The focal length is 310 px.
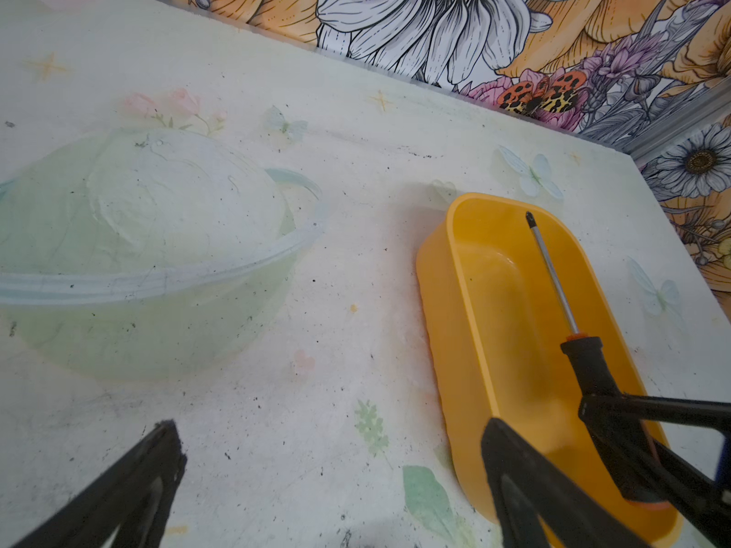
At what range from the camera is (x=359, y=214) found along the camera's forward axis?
0.999ft

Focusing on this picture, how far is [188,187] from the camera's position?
9.32 inches

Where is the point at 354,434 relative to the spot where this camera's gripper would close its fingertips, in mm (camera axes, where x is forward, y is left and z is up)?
(128, -2, -58)

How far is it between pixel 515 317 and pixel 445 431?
0.14 meters

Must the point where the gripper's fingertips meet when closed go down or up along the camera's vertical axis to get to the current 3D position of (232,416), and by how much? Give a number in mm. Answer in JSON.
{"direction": "down", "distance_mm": 37}

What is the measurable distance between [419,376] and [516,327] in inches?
5.19

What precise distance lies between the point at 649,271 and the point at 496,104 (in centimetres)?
33.7

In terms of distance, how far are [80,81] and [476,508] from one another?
437mm

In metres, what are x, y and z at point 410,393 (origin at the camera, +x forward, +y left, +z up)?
(0.254, -0.034, -0.089)

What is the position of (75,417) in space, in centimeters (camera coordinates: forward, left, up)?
(15.8, 16.2, -7.5)

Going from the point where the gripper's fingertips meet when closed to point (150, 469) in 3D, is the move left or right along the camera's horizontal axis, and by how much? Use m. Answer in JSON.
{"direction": "left", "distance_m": 0.044}

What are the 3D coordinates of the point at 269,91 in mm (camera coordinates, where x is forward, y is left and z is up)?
(316, 104, 184)

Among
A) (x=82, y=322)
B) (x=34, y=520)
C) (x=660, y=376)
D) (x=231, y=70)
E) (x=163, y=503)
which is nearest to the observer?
(x=163, y=503)

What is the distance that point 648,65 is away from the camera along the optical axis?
0.54 meters

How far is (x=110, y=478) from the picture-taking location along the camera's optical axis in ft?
0.21

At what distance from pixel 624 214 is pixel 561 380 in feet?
1.25

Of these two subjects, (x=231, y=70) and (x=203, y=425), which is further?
(x=231, y=70)

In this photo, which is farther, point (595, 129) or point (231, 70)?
point (595, 129)

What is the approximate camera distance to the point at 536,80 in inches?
20.55

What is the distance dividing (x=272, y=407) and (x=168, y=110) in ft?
0.83

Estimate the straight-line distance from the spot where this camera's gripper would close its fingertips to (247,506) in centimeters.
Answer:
13.1

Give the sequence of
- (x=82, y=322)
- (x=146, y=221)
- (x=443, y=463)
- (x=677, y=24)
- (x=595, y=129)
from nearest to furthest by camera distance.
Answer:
(x=82, y=322)
(x=146, y=221)
(x=443, y=463)
(x=677, y=24)
(x=595, y=129)

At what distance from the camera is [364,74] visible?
1.299ft

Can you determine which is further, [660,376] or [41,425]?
[660,376]

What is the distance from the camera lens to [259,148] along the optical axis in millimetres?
283

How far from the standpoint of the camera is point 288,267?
24.9cm

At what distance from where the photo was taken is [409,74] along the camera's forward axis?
0.47 meters
